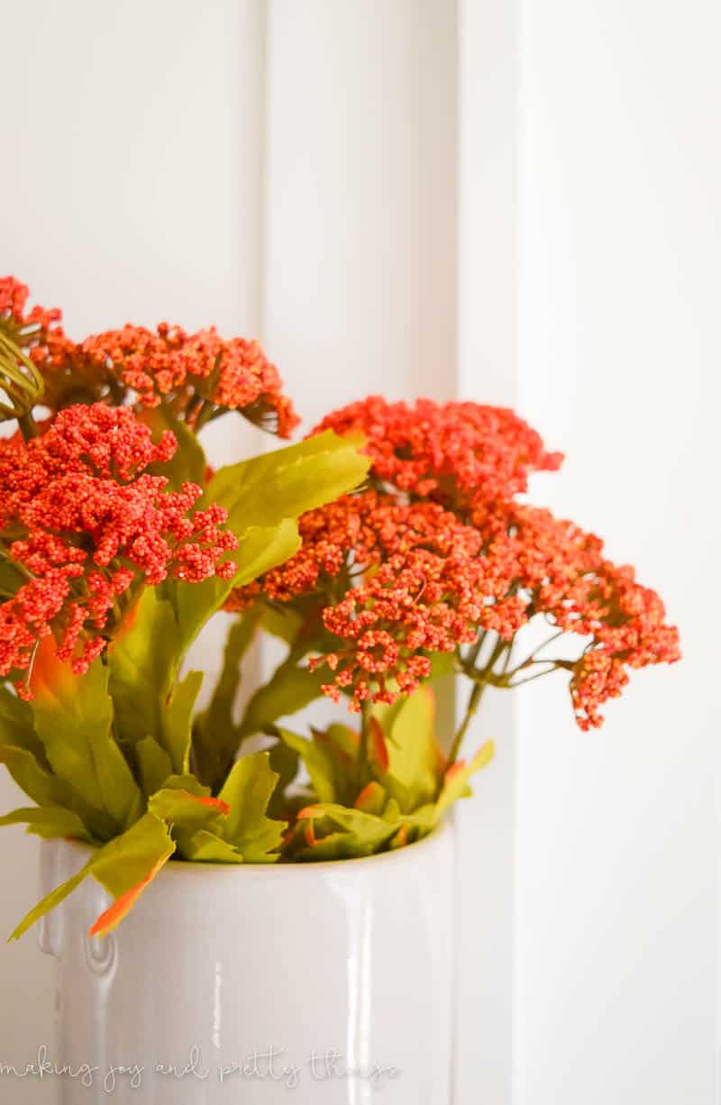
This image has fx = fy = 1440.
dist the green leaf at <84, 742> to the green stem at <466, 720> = 10.3cm
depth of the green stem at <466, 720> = 38.8cm
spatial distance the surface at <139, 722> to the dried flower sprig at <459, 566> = 8.9cm
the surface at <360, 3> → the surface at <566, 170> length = 8.4cm
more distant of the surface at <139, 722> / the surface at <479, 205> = The surface at <479, 205>
